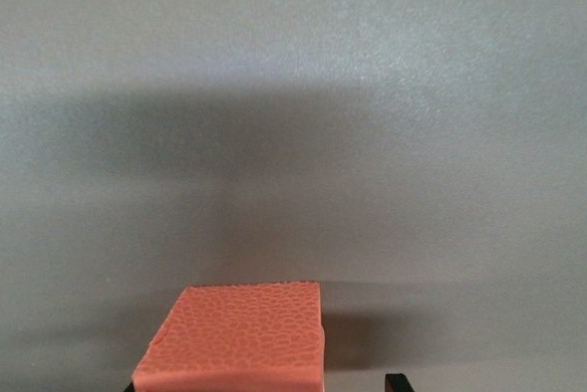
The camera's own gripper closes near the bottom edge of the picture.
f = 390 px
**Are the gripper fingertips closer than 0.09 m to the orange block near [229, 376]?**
yes

